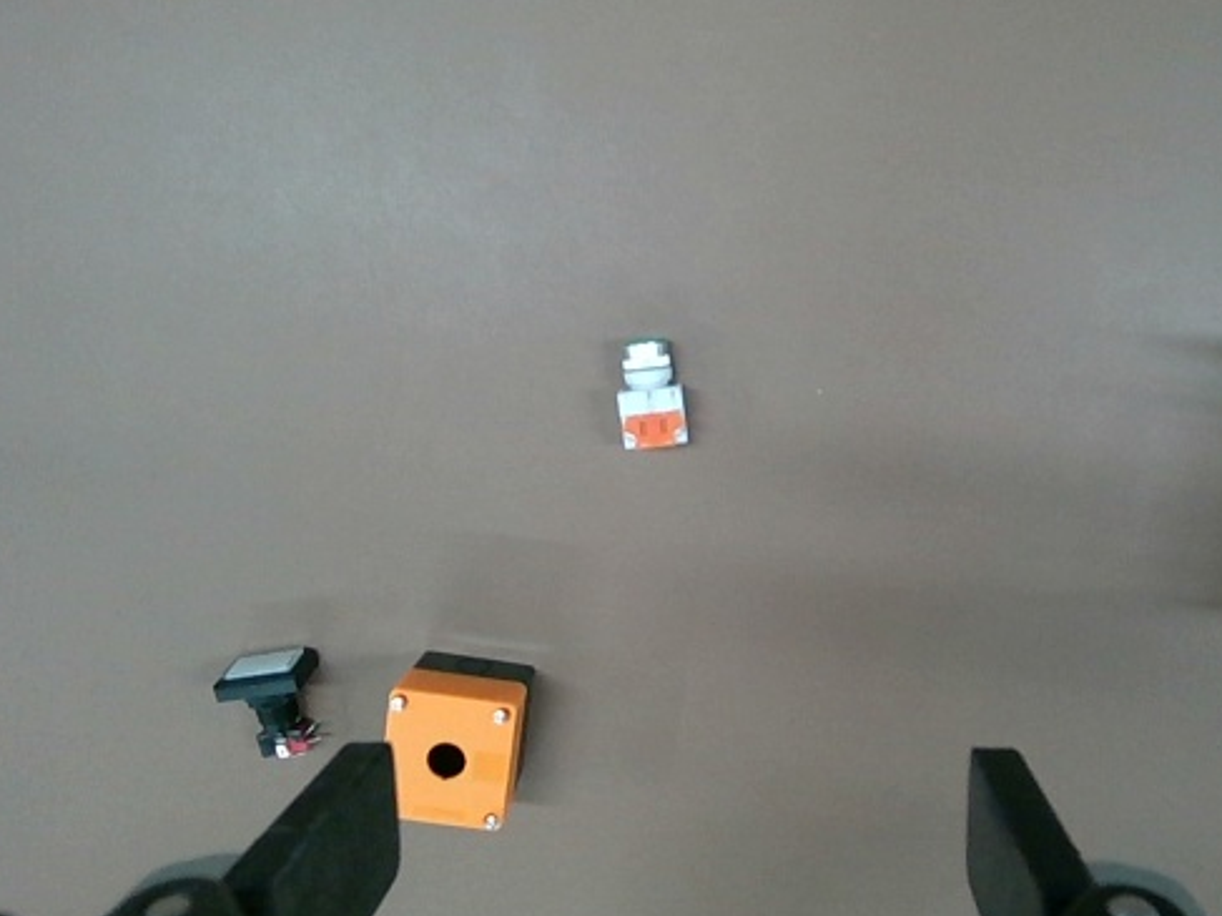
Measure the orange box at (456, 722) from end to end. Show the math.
True size ~ 9.5 cm
Endpoints: (442, 824), (465, 658)
Size in pixels = sqrt((465 - 442)**2 + (824 - 658)**2) = 168 px
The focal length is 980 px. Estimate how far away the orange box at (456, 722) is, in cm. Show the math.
Depth = focal length * true size / size in pixels = 980 * 9.5 / 168 = 55.4 cm
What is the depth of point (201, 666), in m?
0.60
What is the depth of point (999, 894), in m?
0.13
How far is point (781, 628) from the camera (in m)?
0.61
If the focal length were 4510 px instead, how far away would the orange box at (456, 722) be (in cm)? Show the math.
Depth = focal length * true size / size in pixels = 4510 * 9.5 / 168 = 255.0 cm
